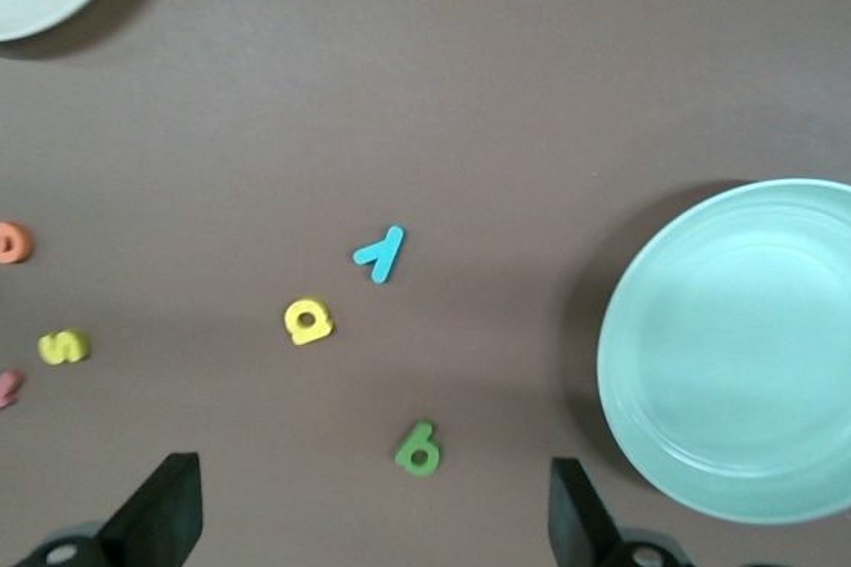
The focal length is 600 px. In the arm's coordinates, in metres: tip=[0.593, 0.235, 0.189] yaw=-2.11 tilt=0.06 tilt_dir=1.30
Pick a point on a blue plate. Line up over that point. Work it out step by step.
Blue plate: pixel (755, 333)
Spot straight below the gripper: (416, 312)
Offset right in the picture ≈ 0.197 m
Offset up in the picture ≈ -0.012 m
Picture right, in the arm's axes = (cos(yaw), sin(yaw)) = (cos(-2.11), sin(-2.11)) = (-0.513, -0.858)
Picture up, in the arm's axes = (-sin(yaw), cos(yaw)) = (0.858, -0.513)
Move = offset right × picture right + offset up × picture up = 0.197 × (-0.513, -0.858) + (-0.012) × (0.858, -0.513) = (-0.111, -0.163) m
Target = tip + move = (0.593, 0.235) + (-0.111, -0.163) = (0.482, 0.072) m
Length of the move = √((-0.111)² + (-0.163)²) = 0.197 m
Lined up before the move (within 0.02 m)? 0.197 ≥ 0.02, so no
